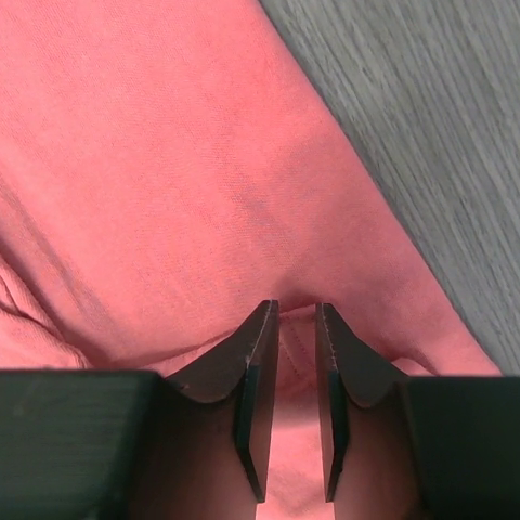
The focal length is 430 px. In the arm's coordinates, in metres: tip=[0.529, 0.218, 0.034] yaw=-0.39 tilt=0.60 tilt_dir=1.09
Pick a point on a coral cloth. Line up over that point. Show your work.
Coral cloth: at (157, 178)
Spot straight below the gripper: (294, 306)
Error right in the picture ~ -0.046 m
Error up in the picture ~ 0.045 m
Picture right, in the arm's axes = (cos(yaw), sin(yaw)) = (cos(-0.39), sin(-0.39)) = (0.925, -0.380)
Picture up, in the arm's axes = (-sin(yaw), cos(yaw)) = (0.380, 0.925)
Move = error right * picture right + error up * picture up = -0.046 * (0.925, -0.380) + 0.045 * (0.380, 0.925) = (-0.025, 0.059) m
Goal = tip + move = (0.529, 0.218) + (-0.025, 0.059) = (0.504, 0.277) m
Distance to move = sqrt((-0.025)**2 + 0.059**2) = 0.064 m
Already lined up (within 0.02 m)? 0.064 >= 0.02, so no
